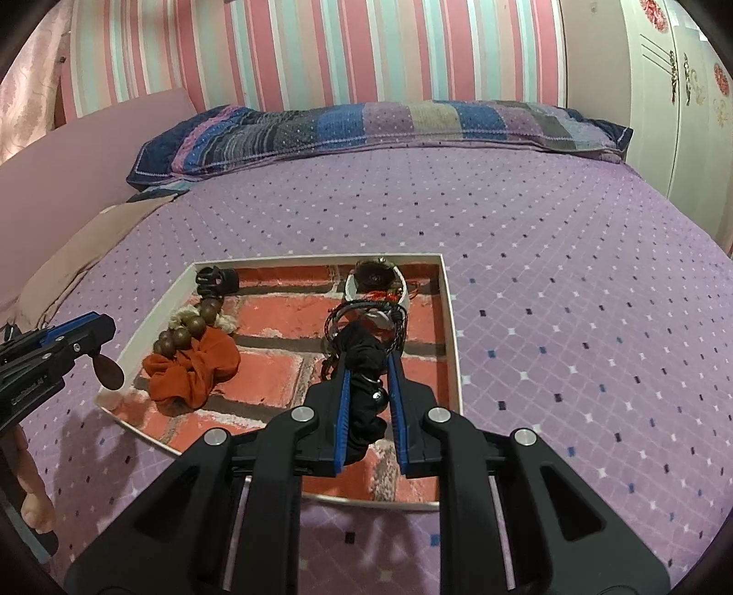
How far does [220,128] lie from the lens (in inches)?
41.03

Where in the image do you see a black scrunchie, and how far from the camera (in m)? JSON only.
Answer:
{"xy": [364, 357], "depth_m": 0.117}

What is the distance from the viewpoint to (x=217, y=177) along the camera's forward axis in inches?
35.27

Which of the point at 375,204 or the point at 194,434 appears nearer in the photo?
the point at 194,434

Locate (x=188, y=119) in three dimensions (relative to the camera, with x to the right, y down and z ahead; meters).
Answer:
(-0.981, -0.954, 1.122)

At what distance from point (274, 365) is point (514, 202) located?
47.3 centimetres

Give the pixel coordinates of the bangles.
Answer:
[367, 315]

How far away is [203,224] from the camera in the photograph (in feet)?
1.784

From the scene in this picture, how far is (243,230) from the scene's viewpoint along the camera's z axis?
48.3 centimetres

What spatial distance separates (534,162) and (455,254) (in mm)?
607

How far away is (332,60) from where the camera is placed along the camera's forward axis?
1133 mm

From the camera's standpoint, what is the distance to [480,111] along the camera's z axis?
0.793m

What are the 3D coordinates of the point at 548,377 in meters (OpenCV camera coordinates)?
(0.157, 0.074, 0.199)

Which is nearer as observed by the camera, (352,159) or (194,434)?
(194,434)

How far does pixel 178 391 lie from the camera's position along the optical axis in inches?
7.20

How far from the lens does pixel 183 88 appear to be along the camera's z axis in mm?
1164

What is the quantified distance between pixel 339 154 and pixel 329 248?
596 mm

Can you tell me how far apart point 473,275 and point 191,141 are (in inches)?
51.54

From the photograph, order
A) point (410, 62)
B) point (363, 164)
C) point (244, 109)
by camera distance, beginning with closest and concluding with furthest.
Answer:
point (363, 164), point (410, 62), point (244, 109)
